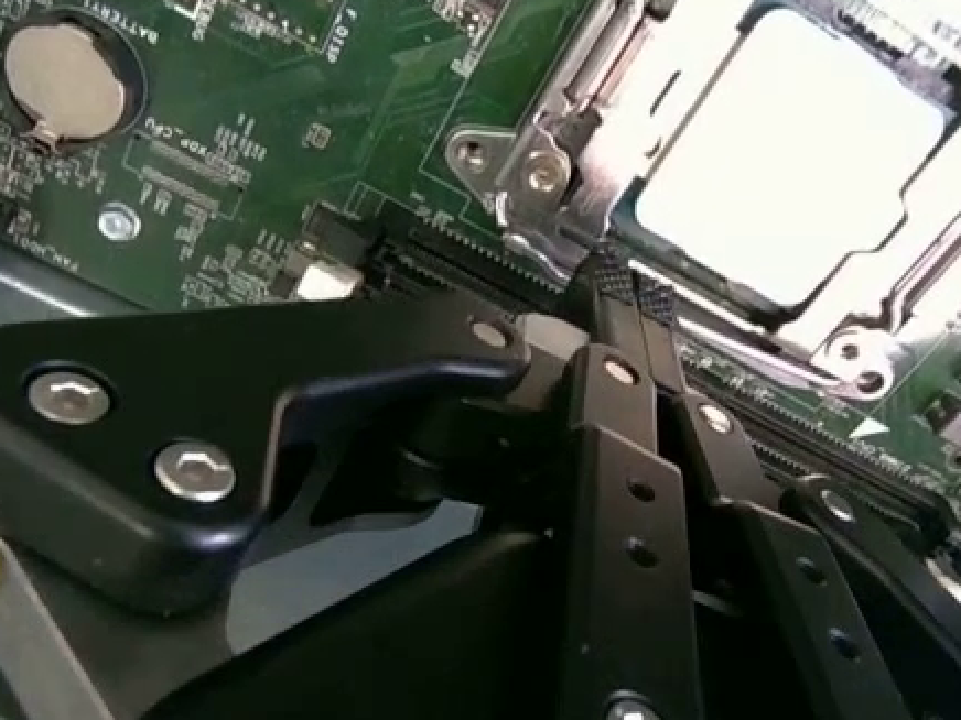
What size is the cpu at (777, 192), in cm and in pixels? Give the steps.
Real size ≈ 4.4 cm
Endpoints: (723, 274), (869, 55)
Size in pixels = √((869 - 723)² + (274 - 55)²) = 263 px
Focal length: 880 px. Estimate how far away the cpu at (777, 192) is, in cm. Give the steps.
Depth = focal length × real size / size in pixels = 880 × 4.4 / 263 = 14.7 cm
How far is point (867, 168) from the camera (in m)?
0.150
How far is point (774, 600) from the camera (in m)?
0.086
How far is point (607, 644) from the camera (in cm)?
6.9
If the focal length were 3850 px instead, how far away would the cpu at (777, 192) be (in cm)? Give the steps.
Depth = focal length × real size / size in pixels = 3850 × 4.4 / 263 = 64.4 cm
